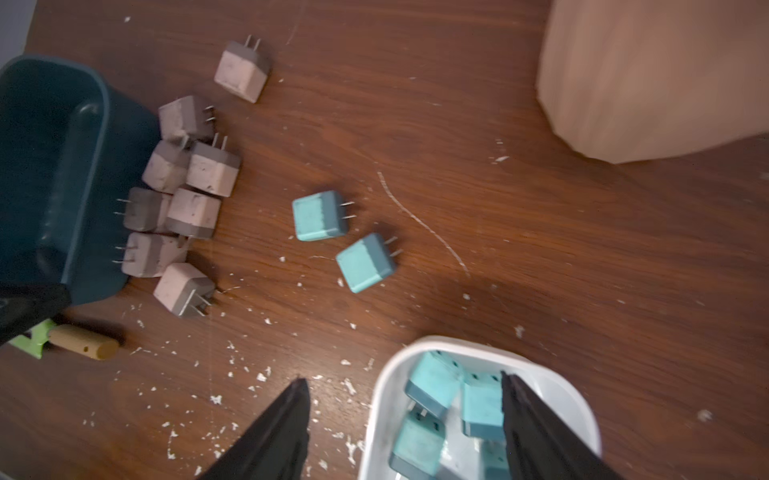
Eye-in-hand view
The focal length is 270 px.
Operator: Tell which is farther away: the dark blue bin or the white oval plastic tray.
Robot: The dark blue bin.
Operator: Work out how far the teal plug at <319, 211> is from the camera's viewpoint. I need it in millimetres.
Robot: 262 millimeters.
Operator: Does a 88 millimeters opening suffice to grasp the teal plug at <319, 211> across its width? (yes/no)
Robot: Yes.
